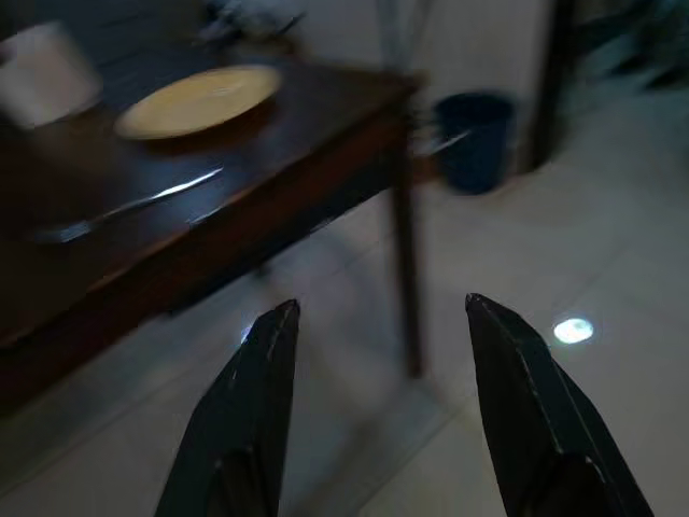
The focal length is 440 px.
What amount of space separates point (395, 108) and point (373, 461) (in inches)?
25.69

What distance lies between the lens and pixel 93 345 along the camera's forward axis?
15.73 inches

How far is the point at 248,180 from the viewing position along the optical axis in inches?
17.97

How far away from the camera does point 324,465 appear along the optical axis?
0.852 metres

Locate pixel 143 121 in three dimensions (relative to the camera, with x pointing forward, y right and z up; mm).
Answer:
(602, -286, 192)

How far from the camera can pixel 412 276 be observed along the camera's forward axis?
80.1 cm

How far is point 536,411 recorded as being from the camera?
72mm

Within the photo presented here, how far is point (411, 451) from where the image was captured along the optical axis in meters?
0.848

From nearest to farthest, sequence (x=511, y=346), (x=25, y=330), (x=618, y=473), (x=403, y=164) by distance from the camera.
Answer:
(x=618, y=473), (x=511, y=346), (x=25, y=330), (x=403, y=164)

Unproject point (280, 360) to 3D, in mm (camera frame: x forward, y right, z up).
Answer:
(87, -14, -20)

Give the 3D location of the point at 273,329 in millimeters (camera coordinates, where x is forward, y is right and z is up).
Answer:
(88, -15, -14)

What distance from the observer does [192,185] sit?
0.467 m

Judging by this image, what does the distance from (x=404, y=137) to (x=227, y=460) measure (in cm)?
58.4

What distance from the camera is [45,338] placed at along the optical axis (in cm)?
36.4

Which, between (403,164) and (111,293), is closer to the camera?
(111,293)

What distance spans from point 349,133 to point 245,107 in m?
0.157

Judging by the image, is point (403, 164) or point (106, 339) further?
point (403, 164)

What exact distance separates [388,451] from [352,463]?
0.239ft

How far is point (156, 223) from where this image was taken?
1.399ft

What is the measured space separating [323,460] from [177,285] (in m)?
0.577

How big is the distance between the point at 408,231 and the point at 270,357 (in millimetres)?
671

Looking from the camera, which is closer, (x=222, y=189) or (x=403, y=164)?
(x=222, y=189)

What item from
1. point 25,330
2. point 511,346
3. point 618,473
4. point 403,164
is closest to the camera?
point 618,473
